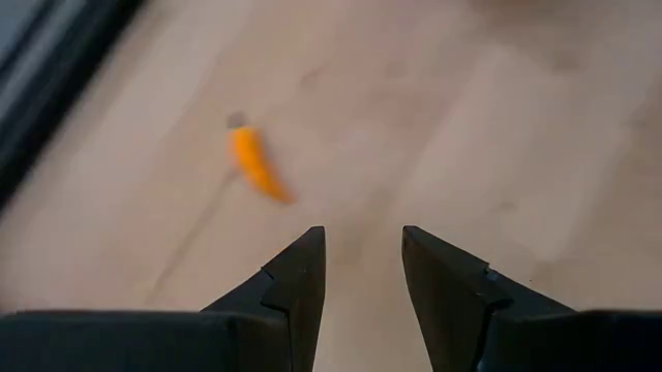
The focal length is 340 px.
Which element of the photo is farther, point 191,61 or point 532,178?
point 191,61

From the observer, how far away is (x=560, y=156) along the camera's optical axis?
0.188 m

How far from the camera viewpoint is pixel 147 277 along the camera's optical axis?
0.670 feet

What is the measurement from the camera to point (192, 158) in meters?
0.209

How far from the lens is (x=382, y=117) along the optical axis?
0.200 meters

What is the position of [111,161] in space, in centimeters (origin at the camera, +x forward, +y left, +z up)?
(21.4, 14.3, 1.8)

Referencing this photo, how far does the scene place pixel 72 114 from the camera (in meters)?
0.220

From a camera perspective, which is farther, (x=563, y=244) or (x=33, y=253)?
(x=33, y=253)

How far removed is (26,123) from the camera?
204 mm

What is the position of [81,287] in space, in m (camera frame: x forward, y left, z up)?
(0.208, 0.158, -0.062)

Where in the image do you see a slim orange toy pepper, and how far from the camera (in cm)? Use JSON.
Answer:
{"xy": [257, 164], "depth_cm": 19.8}

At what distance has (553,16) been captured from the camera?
0.197 m

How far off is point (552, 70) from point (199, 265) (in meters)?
0.239

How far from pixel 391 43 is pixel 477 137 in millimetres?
77

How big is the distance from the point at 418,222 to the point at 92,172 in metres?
0.208

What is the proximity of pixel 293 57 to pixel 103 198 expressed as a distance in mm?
150

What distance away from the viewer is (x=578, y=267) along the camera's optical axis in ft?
0.596
